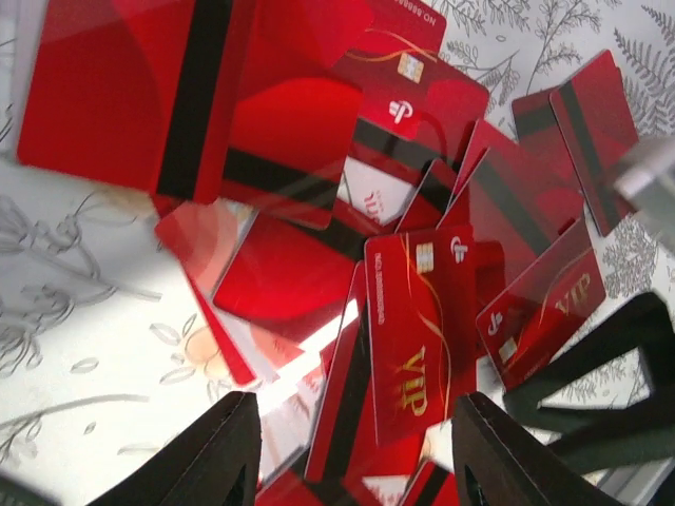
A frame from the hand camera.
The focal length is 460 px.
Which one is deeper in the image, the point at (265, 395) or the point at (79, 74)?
The point at (265, 395)
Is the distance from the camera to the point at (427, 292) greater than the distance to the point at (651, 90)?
No
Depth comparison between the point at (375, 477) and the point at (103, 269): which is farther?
The point at (375, 477)
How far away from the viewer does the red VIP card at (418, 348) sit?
18.8 centimeters
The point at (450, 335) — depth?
19.5 centimeters
